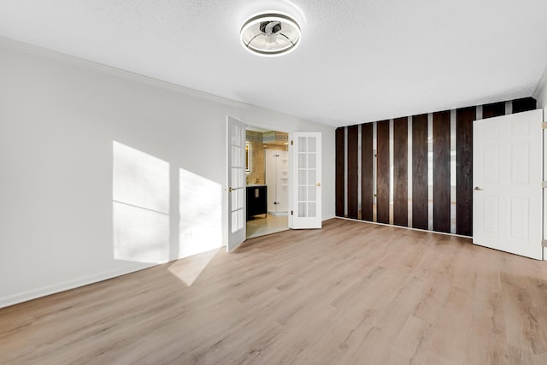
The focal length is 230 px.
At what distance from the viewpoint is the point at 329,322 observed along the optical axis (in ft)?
6.36

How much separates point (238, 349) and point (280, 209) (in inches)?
222

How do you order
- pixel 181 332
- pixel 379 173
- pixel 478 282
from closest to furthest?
1. pixel 181 332
2. pixel 478 282
3. pixel 379 173

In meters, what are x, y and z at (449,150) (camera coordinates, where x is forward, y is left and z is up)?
(4.59, -3.47, 0.64)

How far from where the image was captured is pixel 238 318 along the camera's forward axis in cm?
201

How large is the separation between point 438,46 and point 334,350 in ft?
9.49

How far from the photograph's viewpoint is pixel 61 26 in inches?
79.4

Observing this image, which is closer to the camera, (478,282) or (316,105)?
(478,282)

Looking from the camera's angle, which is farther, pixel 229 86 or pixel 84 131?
pixel 229 86

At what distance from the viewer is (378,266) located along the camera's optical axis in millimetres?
3119

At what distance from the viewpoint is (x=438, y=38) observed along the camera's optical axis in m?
2.15

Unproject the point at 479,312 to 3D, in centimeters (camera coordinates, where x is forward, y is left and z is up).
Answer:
(207, -184, -116)

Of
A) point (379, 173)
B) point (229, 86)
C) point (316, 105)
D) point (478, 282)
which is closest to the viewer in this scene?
point (478, 282)

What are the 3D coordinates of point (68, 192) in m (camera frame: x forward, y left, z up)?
(2.51, 2.22, -0.11)

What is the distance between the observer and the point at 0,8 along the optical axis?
1782 millimetres

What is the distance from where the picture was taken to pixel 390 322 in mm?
1938

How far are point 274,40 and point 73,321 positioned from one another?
3012 millimetres

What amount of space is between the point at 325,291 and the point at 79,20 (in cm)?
335

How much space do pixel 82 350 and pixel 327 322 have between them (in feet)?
6.03

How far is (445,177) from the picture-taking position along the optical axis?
15.3 feet

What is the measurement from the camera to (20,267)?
2252mm

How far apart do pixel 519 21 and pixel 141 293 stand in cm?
428

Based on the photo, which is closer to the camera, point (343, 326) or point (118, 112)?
point (343, 326)
